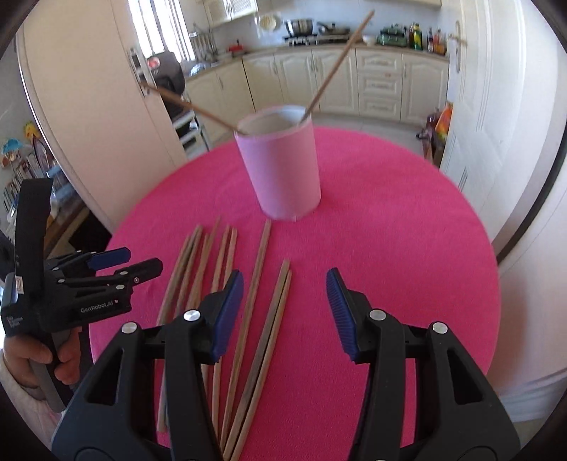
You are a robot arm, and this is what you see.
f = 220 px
<question>How wide do my fingers need to spread to hold the pink cylindrical holder? Report lengths in centimeters.</question>
<answer>About 7.4cm.</answer>
<question>Kindly provide the distance between the pink round tablecloth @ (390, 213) and the pink cylindrical holder @ (280, 170). Report lengths in centimeters.</question>
<answer>About 13.5cm.</answer>
<question>What's the distance to the pink round tablecloth from the camera position? Report lengths in centimeters.</question>
<answer>About 23.3cm.</answer>
